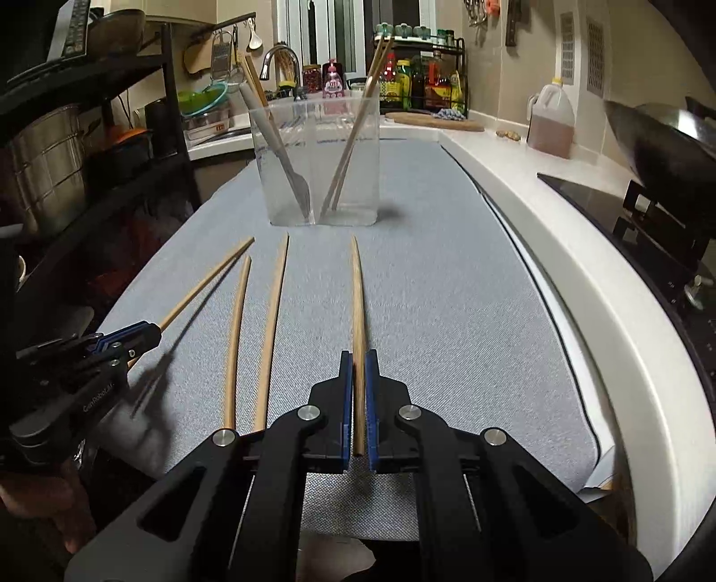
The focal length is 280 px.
Input: Which is the more faraway one, the oil jug at (551,120) or the fork at (291,170)?
Output: The oil jug
Input: Which is the more faraway one, the point at (320,134) or the point at (287,233)?
Output: The point at (287,233)
Input: Which is the more faraway one, the point at (183,109) or the holder at (317,161)?
Output: The point at (183,109)
Input: Which is the more faraway one, the point at (536,342) or the point at (456,474)?
Output: The point at (536,342)
Input: Which is the more faraway one, the point at (321,183) or the point at (469,310)?
Output: The point at (321,183)
